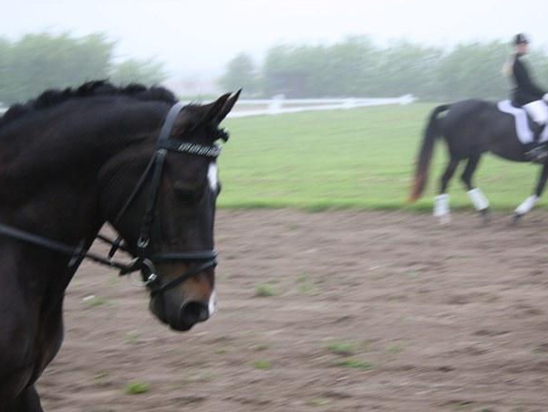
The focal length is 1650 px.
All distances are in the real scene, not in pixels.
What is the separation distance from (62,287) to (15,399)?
20.5 inches

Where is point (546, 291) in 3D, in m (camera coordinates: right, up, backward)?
(2.38, -0.75, -14.39)

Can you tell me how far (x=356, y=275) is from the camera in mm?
15899

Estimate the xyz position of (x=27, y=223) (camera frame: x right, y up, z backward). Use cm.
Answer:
(-92, -6, -618)

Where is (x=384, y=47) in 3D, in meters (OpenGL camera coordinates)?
(2.96, 4.23, -44.29)

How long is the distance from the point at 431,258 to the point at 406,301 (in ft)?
11.7

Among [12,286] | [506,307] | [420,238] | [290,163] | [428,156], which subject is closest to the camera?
[12,286]

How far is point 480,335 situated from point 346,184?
1608 cm

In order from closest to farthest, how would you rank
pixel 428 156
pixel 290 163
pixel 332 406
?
pixel 332 406 → pixel 428 156 → pixel 290 163

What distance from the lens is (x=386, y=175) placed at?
1153 inches

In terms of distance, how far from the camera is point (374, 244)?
18823 millimetres

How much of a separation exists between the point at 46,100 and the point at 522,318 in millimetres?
6923

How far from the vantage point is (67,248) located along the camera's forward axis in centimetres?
620

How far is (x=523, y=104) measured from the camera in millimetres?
23271

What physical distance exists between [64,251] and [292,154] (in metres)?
28.7

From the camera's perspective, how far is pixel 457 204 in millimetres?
24329

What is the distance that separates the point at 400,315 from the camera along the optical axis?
1304cm

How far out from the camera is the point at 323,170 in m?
31.0

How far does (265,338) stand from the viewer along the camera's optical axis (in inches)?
472

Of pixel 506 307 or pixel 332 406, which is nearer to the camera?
pixel 332 406

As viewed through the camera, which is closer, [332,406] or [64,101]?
[64,101]

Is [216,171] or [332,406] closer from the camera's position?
[216,171]

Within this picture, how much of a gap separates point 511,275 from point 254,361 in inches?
208
